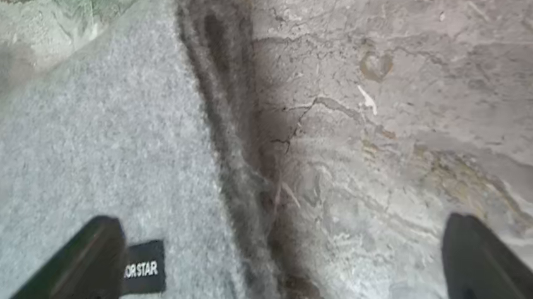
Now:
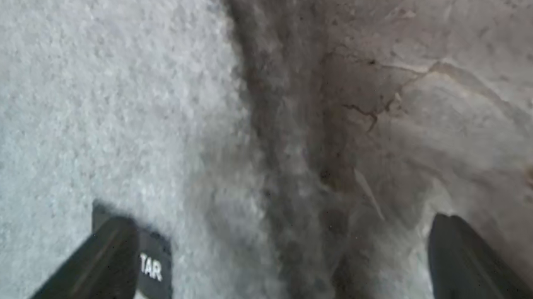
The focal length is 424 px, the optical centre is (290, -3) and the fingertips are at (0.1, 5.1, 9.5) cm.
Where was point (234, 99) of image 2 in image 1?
[201, 124]
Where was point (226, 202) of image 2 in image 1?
[199, 190]
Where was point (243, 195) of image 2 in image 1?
[208, 181]
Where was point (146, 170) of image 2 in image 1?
[144, 204]
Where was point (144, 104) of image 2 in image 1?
[142, 158]
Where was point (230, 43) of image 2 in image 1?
[198, 92]
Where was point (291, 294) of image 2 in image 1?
[241, 242]
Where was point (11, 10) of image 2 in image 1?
[22, 131]
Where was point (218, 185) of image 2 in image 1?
[194, 181]
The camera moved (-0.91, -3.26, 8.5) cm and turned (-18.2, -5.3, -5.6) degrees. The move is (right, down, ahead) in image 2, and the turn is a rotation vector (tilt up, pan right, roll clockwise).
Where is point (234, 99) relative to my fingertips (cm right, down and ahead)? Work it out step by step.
Same point in image 1: (201, 124)
Lens distortion: small
Without the rotation = (201, 124) rotated by (18.2, 5.3, 5.6) degrees = (239, -22)
Disparity in y = -22 − 99 = -121 px
Pixels from centre = -22 − (-3) = -19 px
Depth = (focal length × move down − pixels from centre × move ahead) ÷ disparity = (424 × (-3.26) − (-19) × 8.5) ÷ (-121) = (-1382.24 − (-161.5)) ÷ (-121) = -1220.74 ÷ (-121) = 10.1 cm
Right of the camera = (x − centre x) × depth ÷ focal length = (234 − 290) × 10.1 ÷ 424 = -1.3 cm
Down from the camera = (y − centre y) × depth ÷ focal length = (99 − (-3)) × 10.1 ÷ 424 = 2.4 cm
From the fingertips = (right, down, depth) − fingertips = (-1.3, 2.4, 10.1) − (0.1, 5.1, 9.5) = (-1.4, -2.7, 0.6) cm
Would the fingertips close on that exact spot? no
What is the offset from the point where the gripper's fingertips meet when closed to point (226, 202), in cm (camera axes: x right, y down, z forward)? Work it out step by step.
Same point in image 1: (199, 190)
Lens distortion: small
Without the rotation = (199, 190) rotated by (18.2, 5.3, 5.6) degrees = (235, 35)
Disparity in y = 35 − 202 = -167 px
Pixels from centre = 35 − (-3) = 38 px
Depth = (focal length × move down − pixels from centre × move ahead) ÷ disparity = (424 × (-3.26) − 38 × 8.5) ÷ (-167) = (-1382.24 − 323) ÷ (-167) = -1705.24 ÷ (-167) = 10.2 cm
Right of the camera ≈ -1.5 cm
Down from the camera ≈ 4.6 cm
From the fingertips = (right, down, depth) − fingertips = (-1.5, 4.6, 10.2) − (0.1, 5.1, 9.5) = (-1.6, -0.5, 0.7) cm
Would the fingertips close on that exact spot? maybe
